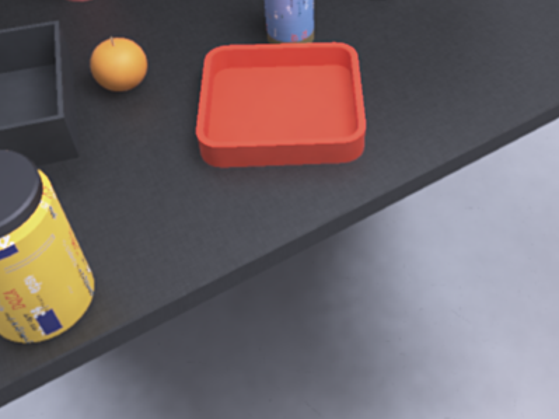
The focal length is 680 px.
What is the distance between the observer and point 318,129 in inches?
28.88

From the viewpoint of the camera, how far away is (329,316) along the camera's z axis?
62.87 inches

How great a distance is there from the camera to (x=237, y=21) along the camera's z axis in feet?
2.83

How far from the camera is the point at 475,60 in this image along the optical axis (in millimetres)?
794

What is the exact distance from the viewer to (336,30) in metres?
0.84

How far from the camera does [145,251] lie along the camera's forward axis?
2.148 ft

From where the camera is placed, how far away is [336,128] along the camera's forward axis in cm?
73.3
